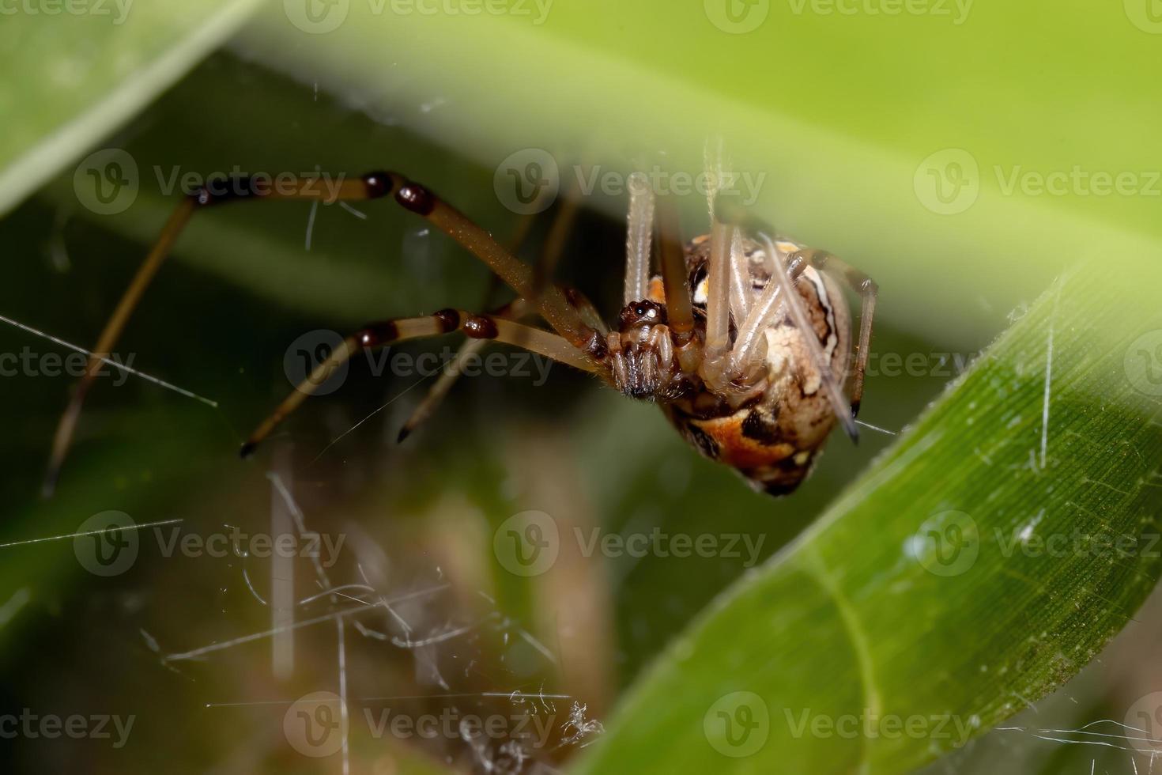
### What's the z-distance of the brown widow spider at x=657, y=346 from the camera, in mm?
44 millimeters.

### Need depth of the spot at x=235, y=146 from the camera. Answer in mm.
51 millimeters.

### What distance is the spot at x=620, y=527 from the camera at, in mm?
58 millimeters.

